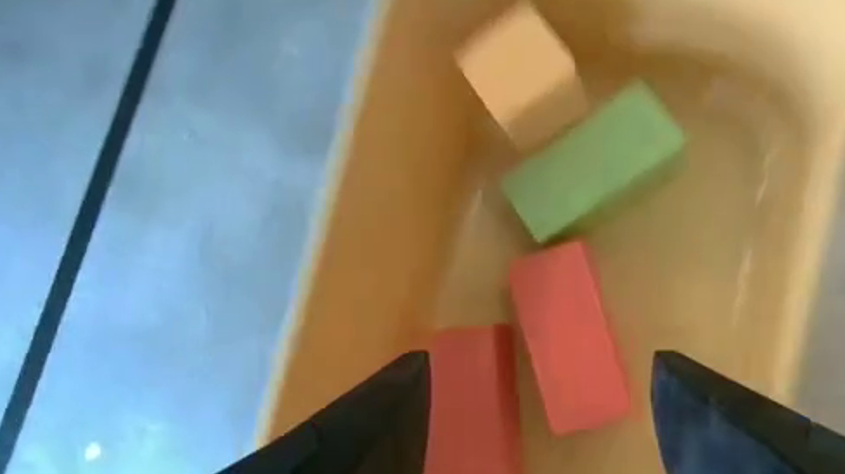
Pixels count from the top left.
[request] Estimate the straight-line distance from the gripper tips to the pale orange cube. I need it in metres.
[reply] 0.103
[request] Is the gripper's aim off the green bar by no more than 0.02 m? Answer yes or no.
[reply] No
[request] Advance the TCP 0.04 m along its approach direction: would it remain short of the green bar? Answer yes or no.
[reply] Yes
